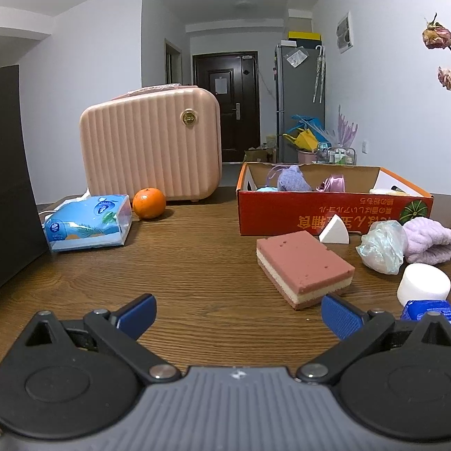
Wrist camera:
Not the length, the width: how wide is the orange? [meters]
0.063
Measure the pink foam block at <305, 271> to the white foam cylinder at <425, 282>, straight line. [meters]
0.131
